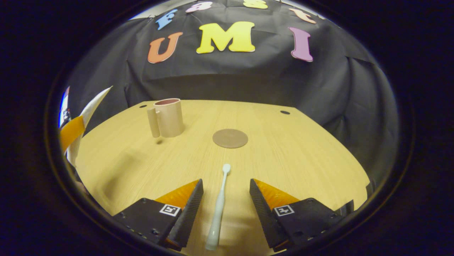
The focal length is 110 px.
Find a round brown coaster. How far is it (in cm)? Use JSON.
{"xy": [230, 138], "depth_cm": 29.8}
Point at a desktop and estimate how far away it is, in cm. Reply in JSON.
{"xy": [283, 160], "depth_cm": 22.6}
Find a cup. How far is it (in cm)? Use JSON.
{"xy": [168, 117], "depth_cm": 25.0}
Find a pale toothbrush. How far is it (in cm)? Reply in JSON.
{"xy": [220, 202], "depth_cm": 13.0}
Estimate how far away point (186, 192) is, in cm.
10.6
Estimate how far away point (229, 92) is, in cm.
65.1
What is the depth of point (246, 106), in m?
0.583
